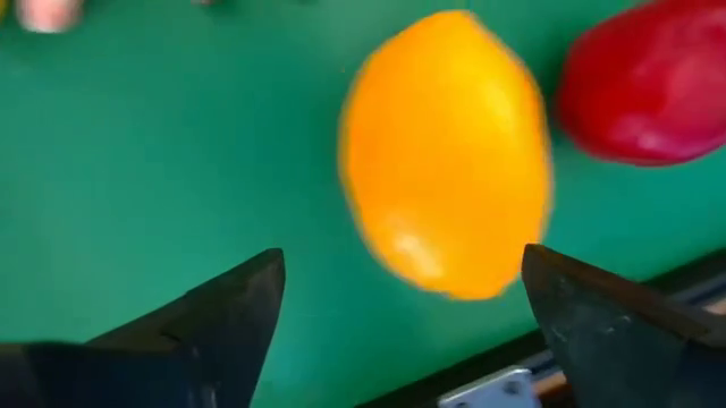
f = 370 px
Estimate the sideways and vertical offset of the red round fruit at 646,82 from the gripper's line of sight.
right: 9.4 centimeters; up: 4.9 centimeters
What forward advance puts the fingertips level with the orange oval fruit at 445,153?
2.9 centimeters
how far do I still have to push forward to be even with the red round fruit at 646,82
4.8 centimeters
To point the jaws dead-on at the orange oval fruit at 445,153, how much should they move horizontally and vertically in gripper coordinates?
right: 1.7 centimeters; up: 2.7 centimeters
